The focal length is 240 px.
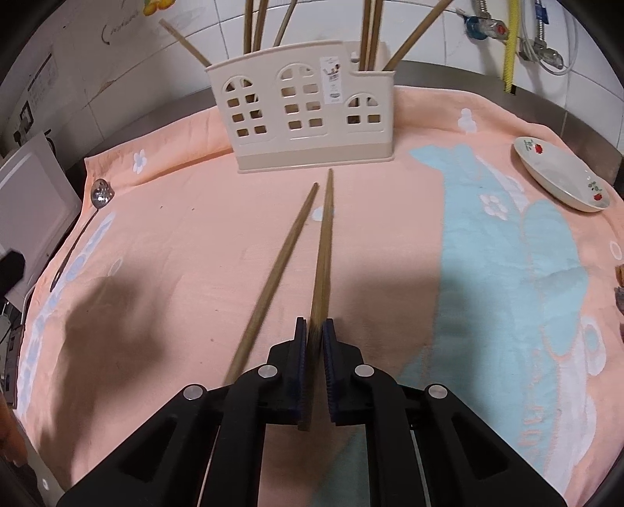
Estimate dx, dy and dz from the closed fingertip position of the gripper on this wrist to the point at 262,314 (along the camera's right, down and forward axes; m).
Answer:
(-0.031, -0.006, 0.015)

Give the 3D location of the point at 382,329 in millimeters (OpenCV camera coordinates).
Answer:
(40, 36, 130)

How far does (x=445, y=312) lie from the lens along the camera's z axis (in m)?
0.128

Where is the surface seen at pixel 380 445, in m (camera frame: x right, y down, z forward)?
(0.018, 0.046, 0.047)

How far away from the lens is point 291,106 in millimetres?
204

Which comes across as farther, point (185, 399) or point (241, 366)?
point (241, 366)

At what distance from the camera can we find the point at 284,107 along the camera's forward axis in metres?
0.205

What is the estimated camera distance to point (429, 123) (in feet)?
0.927

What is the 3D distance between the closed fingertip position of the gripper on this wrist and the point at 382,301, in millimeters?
46

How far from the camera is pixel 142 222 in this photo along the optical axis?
249mm

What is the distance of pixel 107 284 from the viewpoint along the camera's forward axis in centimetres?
18.8

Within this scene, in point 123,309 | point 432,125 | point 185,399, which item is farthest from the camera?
point 432,125

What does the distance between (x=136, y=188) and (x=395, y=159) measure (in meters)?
0.424

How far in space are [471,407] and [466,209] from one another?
16.8 centimetres

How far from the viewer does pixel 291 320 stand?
141 mm

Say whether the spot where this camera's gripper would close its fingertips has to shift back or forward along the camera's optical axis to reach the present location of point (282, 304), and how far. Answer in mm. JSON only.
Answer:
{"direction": "forward", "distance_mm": 20}

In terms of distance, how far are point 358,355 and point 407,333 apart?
48mm

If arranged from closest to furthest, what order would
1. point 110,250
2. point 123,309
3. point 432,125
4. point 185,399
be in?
point 185,399, point 123,309, point 110,250, point 432,125

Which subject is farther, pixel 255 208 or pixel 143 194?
pixel 143 194

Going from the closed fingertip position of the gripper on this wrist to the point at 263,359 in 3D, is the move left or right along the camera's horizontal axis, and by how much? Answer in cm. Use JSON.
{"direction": "left", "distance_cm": 2.8}

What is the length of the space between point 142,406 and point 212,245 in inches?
5.64

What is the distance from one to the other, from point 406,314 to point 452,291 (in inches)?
1.48

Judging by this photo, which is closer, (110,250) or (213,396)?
(213,396)

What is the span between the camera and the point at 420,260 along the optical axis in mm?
155

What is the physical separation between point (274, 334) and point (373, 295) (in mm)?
65

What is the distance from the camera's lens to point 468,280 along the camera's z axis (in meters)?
0.138

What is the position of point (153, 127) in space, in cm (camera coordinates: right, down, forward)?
(-27.2, -23.8, 29.8)
